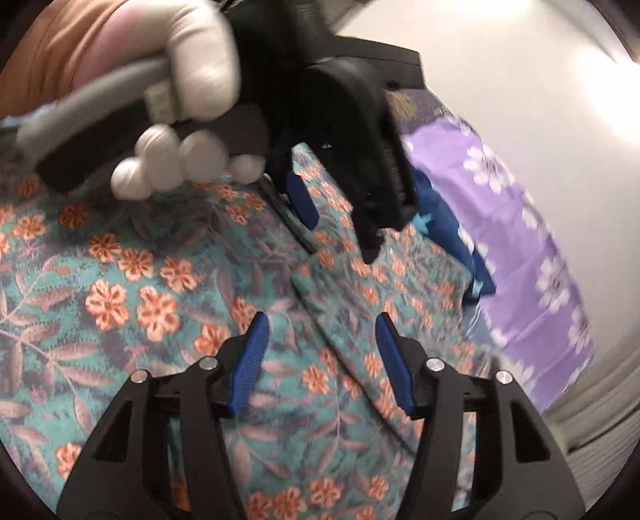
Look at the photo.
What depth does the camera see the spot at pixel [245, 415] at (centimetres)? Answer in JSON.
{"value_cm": 6.8}
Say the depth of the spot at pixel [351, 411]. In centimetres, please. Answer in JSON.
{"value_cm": 9.6}
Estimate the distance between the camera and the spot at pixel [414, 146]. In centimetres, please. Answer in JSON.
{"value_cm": 93.9}
